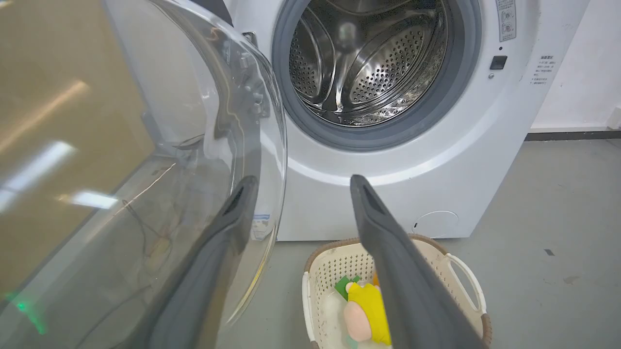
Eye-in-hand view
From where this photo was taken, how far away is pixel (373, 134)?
48.5 cm

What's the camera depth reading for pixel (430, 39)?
66.9 cm

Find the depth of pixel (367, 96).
79.1 cm

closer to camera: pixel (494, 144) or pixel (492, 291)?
Pixel (494, 144)

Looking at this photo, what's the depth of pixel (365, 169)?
51.8 cm

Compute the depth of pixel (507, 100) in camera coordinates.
40.1 cm

